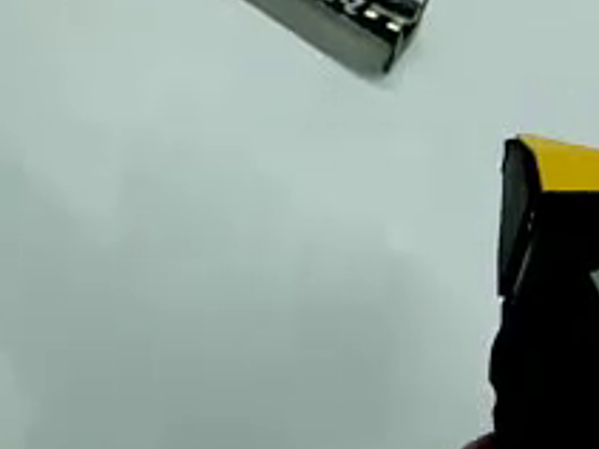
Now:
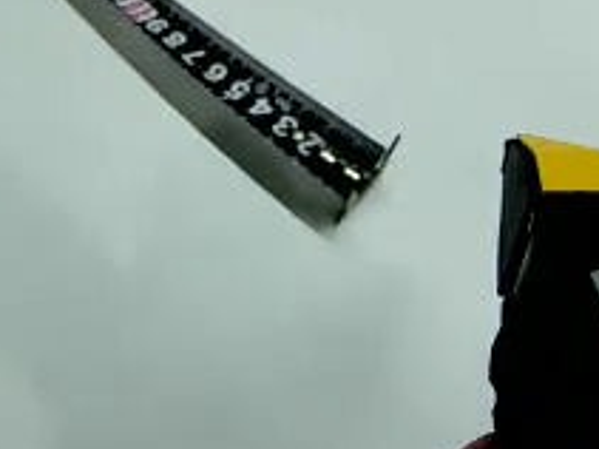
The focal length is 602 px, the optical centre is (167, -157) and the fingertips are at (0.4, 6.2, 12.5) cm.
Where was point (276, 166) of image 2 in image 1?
[326, 31]
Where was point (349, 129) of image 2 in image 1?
out of view
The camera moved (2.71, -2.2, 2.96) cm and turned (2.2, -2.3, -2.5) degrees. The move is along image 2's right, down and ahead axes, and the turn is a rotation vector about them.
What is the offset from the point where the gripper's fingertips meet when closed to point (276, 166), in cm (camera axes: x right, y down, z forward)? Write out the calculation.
In image 1: (326, 31)
Lens distortion: too large to triangulate
Depth by eye ≈ 16.2 cm
Right of the camera ≈ 3.3 cm
Down from the camera ≈ 9.8 cm
From the fingertips = (right, down, depth) - fingertips = (3.3, 9.8, 16.2) - (0.4, 6.2, 12.5) = (2.9, 3.6, 3.7) cm
If I closed now, would that point be between the fingertips? no
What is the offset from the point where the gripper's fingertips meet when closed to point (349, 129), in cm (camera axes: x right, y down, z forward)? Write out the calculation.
In image 1: out of view, so can't triangulate
Depth by eye ≈ 15.7 cm
Right of the camera ≈ 5.3 cm
Down from the camera ≈ 8.4 cm
From the fingertips = (right, down, depth) - fingertips = (5.3, 8.4, 15.7) - (0.4, 6.2, 12.5) = (4.9, 2.2, 3.2) cm
If I closed now, would that point be between the fingertips? no
